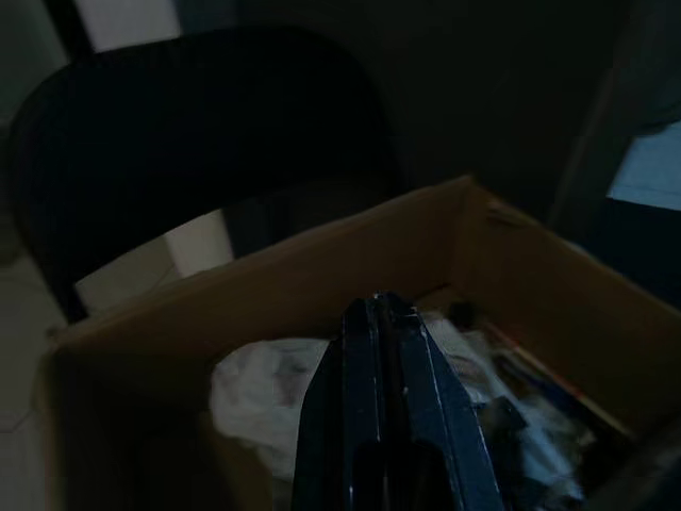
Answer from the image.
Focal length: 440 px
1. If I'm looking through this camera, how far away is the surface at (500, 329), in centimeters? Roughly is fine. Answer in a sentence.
The camera is separated from the surface at (500, 329) by 54 cm.
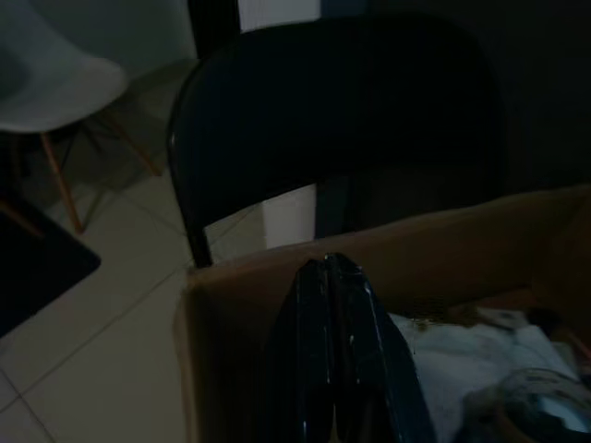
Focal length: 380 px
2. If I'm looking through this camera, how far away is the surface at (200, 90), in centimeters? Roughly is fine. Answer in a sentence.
The camera is separated from the surface at (200, 90) by 39 cm.
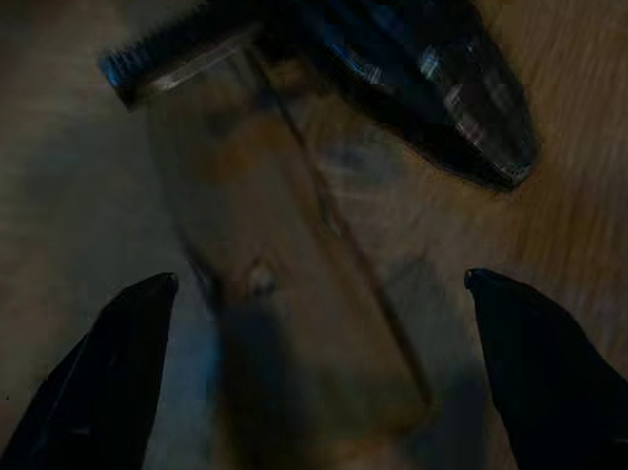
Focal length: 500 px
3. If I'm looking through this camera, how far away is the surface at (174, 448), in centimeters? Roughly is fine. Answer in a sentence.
The camera is separated from the surface at (174, 448) by 13 cm.
